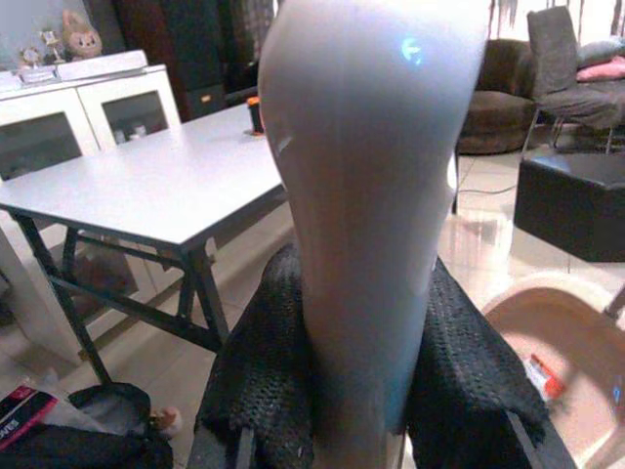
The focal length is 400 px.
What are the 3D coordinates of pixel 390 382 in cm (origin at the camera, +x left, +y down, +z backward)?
(-1.1, 2.2, -6.2)

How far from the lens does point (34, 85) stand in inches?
42.77

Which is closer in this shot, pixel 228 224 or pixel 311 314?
pixel 311 314

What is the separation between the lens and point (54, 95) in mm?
1119

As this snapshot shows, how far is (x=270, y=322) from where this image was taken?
6.5 centimetres

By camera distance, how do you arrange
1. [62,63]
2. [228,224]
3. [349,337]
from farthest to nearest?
[62,63] → [228,224] → [349,337]

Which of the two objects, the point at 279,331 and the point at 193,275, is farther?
the point at 193,275

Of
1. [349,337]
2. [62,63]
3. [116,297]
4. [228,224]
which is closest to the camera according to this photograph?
[349,337]

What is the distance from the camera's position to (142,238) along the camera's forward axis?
50.9 centimetres

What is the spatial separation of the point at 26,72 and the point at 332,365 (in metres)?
1.35

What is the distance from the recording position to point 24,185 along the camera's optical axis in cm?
82.8

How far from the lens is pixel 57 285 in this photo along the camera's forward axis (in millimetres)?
926

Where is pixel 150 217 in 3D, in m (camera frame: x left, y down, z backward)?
(0.230, -0.027, -0.558)

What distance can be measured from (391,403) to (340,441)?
0.01 m

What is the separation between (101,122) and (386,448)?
1401 millimetres

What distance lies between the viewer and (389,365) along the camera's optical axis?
0.06m

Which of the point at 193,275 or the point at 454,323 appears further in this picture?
the point at 193,275

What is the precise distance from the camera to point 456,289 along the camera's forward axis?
0.07 m

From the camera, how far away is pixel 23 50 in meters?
1.29

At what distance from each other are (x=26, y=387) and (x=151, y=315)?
0.24 m

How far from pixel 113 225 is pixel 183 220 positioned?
103 mm

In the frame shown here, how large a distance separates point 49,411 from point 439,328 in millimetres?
893

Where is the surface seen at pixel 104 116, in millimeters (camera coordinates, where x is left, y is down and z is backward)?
(659, -372, -1238)
